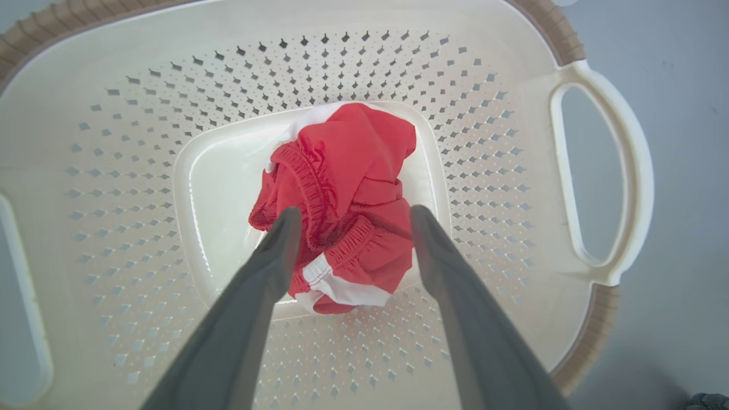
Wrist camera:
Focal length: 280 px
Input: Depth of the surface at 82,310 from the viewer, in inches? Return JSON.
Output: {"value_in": 6}
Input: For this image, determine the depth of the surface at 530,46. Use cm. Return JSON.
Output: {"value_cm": 17}
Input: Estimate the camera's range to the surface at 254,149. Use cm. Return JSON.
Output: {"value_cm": 28}
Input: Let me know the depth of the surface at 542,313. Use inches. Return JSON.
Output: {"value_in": 7}
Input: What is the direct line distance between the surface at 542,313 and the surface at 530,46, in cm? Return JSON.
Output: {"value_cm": 17}
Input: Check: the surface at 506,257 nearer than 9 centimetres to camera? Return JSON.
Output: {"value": false}
